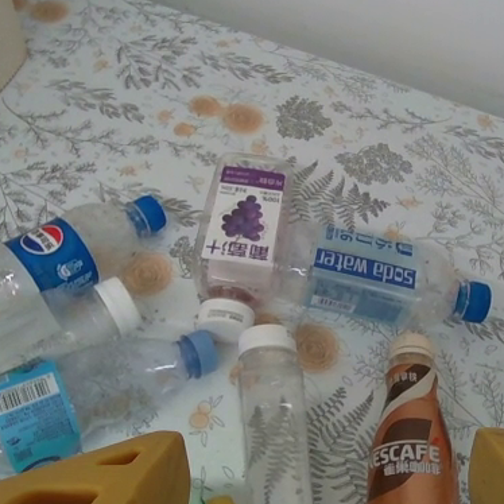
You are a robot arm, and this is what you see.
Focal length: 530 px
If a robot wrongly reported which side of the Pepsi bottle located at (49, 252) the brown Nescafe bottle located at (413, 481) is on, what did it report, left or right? left
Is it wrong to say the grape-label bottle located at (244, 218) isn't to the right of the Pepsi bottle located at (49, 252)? yes
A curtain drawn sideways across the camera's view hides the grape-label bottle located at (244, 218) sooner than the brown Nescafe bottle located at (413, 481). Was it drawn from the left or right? left
